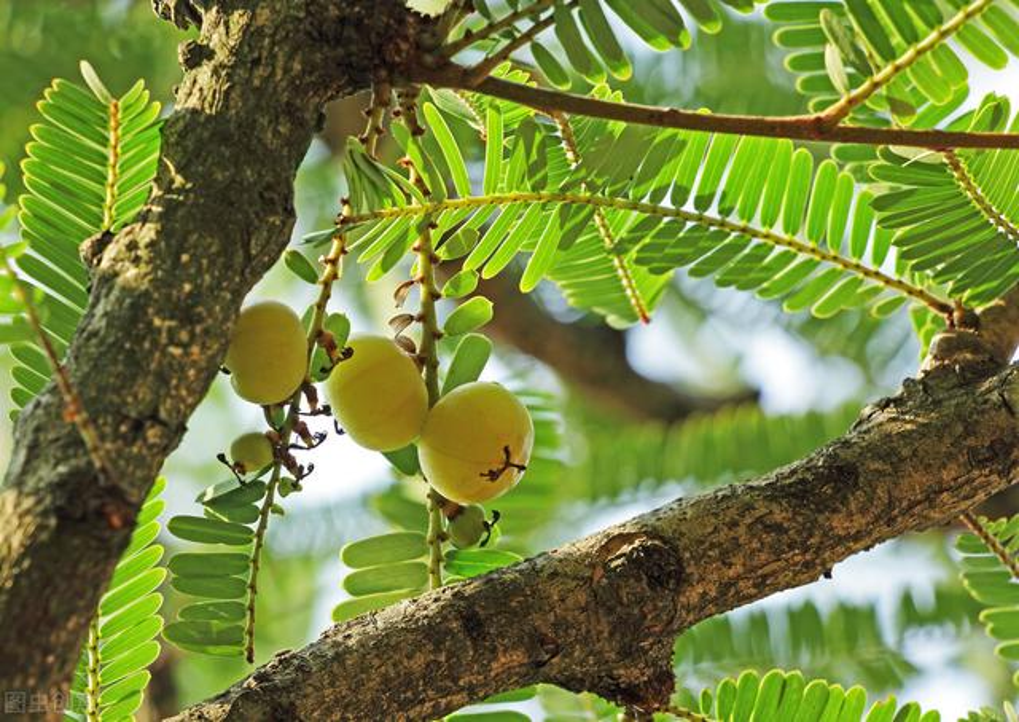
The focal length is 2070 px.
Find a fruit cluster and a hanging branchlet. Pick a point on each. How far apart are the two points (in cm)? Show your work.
Fruit cluster: pixel (387, 413), depth ≈ 38.0 cm
Hanging branchlet: pixel (425, 322), depth ≈ 39.7 cm
Gap in the image plane ≈ 1.8 cm
Depth gap = 39.7 - 38.0 = 1.7 cm
Straight-line distance = √(gap in the image plane² + depth gap²) = √(1.8² + 1.7²) = 2.5 cm
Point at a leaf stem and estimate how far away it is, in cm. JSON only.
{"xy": [682, 215], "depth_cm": 41.8}
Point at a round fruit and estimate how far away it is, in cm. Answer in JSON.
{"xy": [476, 442], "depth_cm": 37.8}
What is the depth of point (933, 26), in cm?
36.1
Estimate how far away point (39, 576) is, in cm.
28.6
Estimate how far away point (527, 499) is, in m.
0.534
